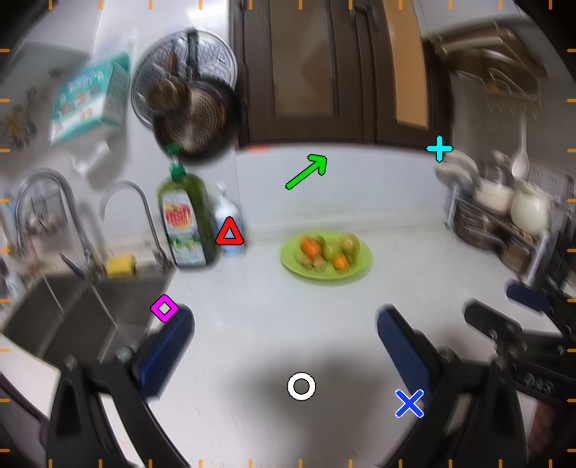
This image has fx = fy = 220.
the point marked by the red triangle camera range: 51.1 cm
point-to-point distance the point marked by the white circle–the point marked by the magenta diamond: 30.9 cm
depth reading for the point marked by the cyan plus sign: 63.5 cm
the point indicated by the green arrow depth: 55.8 cm
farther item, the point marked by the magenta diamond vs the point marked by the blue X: the point marked by the magenta diamond
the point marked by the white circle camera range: 24.9 cm
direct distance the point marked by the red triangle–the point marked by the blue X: 49.3 cm
